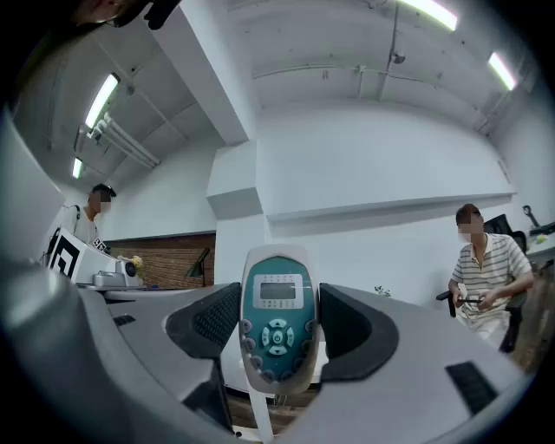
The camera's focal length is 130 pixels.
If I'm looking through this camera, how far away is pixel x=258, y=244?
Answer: Approx. 88.0cm.
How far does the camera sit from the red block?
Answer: Not in this picture.
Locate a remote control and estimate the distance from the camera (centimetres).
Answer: x=276, y=323, 7.2cm
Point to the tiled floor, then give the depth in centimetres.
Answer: Tiled floor not visible.
